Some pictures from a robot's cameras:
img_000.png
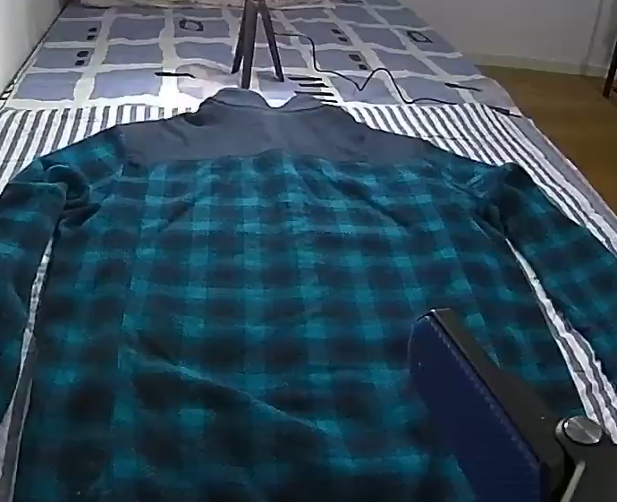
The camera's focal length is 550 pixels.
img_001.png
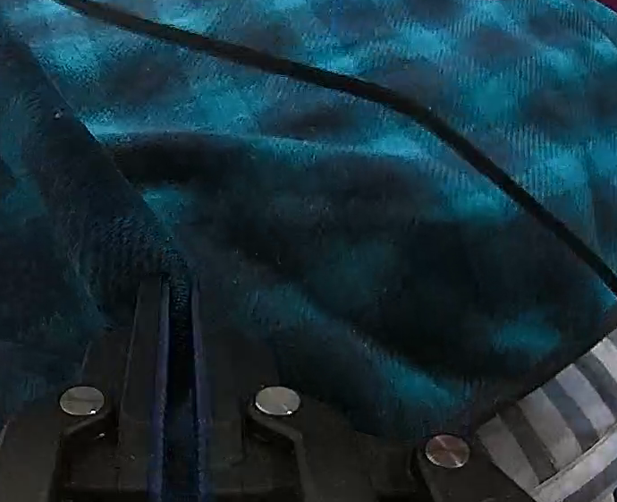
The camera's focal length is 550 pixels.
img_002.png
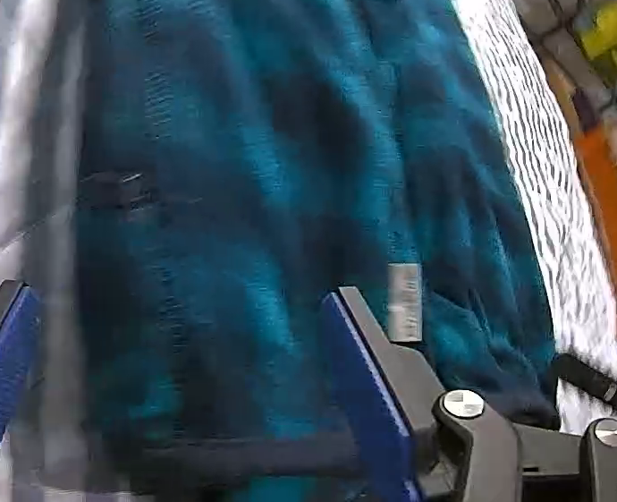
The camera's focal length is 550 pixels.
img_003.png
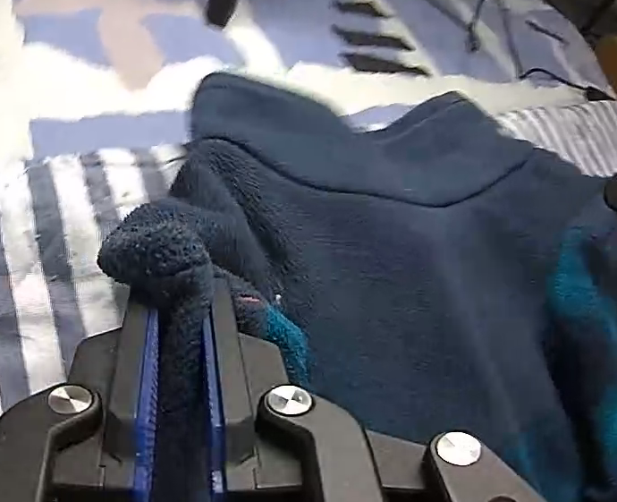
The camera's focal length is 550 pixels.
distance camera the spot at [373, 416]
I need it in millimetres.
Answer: It's 185 mm away.
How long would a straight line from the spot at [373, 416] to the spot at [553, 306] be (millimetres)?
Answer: I get 120 mm.
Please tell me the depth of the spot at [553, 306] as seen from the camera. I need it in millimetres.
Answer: Its depth is about 250 mm.
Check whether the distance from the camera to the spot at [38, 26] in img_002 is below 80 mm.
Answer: no
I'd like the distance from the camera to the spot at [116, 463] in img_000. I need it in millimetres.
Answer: The depth is 377 mm.
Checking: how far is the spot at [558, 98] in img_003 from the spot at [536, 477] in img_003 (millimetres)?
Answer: Estimated: 399 mm.
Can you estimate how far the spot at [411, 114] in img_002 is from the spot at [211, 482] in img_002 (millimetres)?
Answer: Approximately 205 mm.
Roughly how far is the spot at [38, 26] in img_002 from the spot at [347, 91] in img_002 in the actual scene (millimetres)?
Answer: The distance is about 115 mm.
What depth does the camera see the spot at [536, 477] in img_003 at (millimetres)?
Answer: Roughly 211 mm.
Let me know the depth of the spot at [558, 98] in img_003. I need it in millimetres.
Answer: Looks like 495 mm.
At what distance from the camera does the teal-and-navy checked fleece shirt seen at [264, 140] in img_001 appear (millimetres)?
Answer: 222 mm from the camera.
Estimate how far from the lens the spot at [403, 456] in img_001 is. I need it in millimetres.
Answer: Around 78 mm.
